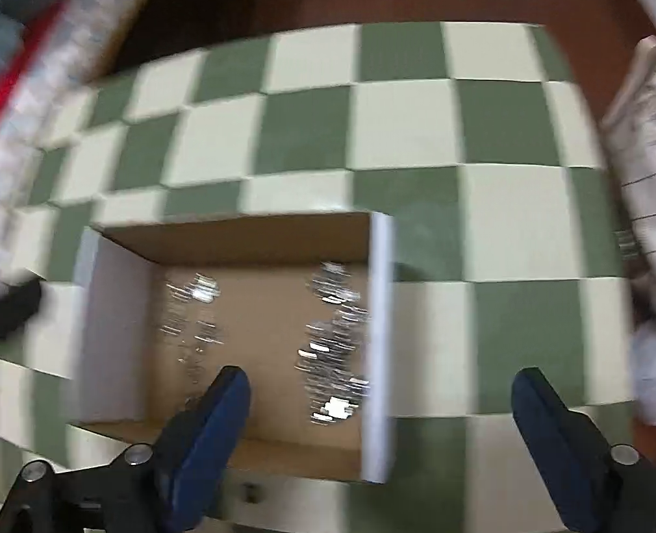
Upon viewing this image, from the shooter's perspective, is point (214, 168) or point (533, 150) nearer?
point (533, 150)

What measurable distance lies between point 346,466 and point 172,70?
1.250 ft

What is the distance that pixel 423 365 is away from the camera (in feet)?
0.74

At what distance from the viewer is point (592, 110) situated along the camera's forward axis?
0.71 metres

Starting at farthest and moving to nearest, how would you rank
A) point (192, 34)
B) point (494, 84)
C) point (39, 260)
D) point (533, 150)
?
point (192, 34) → point (39, 260) → point (494, 84) → point (533, 150)

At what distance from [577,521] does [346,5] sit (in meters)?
1.18

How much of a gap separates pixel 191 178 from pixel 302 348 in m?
0.16

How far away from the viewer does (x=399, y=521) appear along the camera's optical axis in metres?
0.20

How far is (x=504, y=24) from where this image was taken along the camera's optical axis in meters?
0.28

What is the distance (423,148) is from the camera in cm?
26.5

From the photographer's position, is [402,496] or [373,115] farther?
[373,115]

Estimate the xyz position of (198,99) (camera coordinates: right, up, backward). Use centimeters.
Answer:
(-12.1, 14.9, -32.8)

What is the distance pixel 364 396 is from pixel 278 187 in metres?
0.15

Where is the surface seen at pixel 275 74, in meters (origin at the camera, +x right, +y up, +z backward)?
(-0.049, 0.164, -0.316)

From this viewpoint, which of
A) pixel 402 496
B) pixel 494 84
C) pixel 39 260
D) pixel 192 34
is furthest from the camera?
pixel 192 34

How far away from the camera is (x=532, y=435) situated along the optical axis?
87 mm

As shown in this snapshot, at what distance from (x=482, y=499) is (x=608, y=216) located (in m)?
0.20

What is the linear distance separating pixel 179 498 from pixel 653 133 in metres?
0.67

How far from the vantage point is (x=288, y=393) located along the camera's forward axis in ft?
0.78

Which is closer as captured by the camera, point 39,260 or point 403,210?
point 403,210

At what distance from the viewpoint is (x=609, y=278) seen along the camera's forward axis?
0.696ft

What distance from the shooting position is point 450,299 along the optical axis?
233mm

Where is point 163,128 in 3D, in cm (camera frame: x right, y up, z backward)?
(-15.3, 12.4, -32.8)
